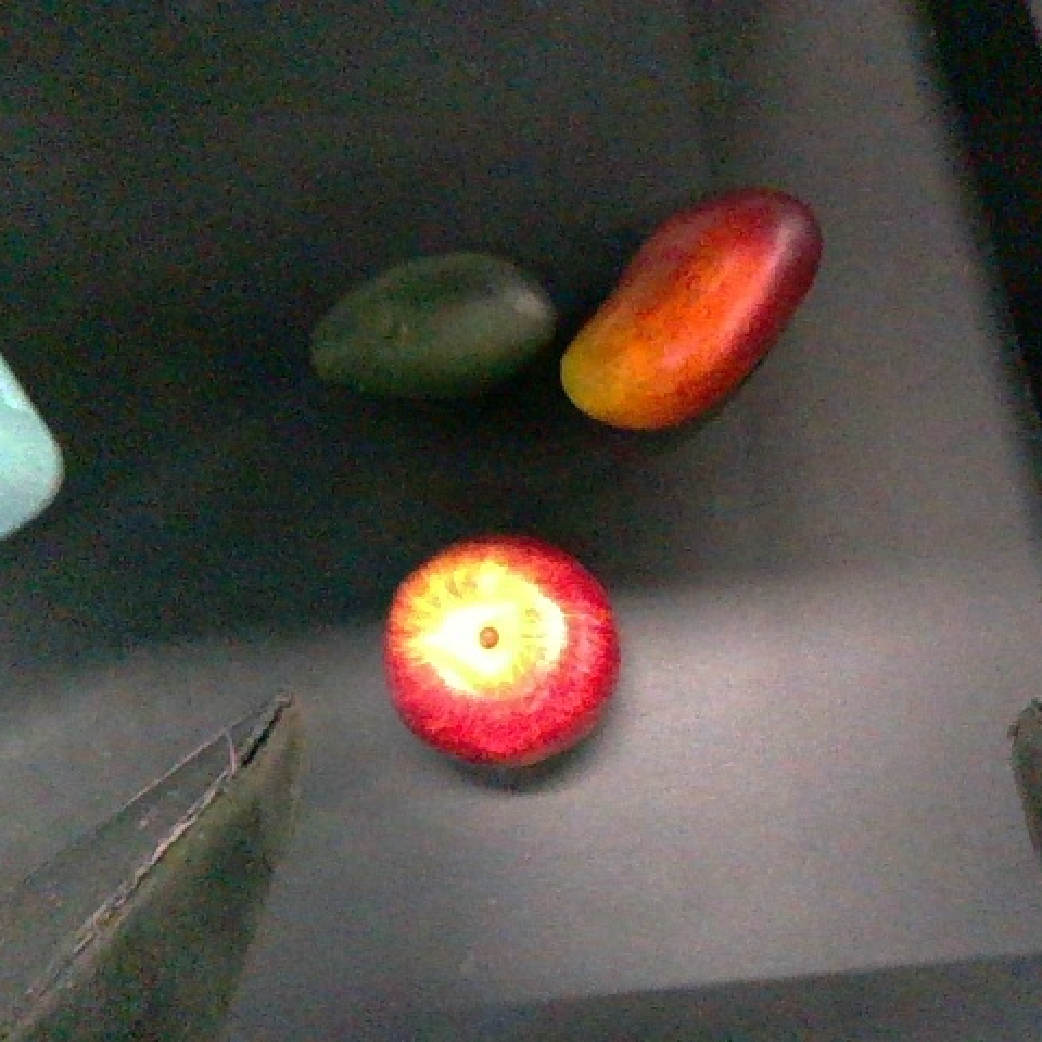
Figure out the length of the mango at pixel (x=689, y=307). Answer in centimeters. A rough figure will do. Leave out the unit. 12
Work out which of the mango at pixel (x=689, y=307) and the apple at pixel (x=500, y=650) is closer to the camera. apple
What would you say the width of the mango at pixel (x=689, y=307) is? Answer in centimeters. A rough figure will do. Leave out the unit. 6
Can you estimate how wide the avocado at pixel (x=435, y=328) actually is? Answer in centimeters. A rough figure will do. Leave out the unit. 5
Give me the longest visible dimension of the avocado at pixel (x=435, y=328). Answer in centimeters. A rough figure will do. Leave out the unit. 10
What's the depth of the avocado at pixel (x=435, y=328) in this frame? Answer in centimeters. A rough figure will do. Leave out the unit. 33
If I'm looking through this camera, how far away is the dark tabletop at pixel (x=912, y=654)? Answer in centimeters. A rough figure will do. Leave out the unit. 34
